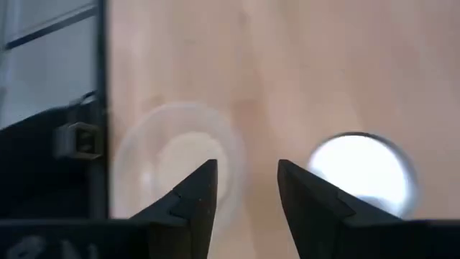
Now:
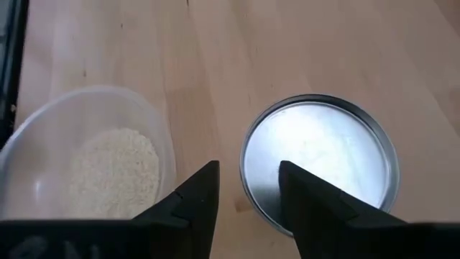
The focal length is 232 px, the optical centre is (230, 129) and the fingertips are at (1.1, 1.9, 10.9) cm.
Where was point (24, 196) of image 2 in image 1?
[134, 184]
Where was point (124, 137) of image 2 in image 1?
[199, 140]
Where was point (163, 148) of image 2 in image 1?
[231, 150]
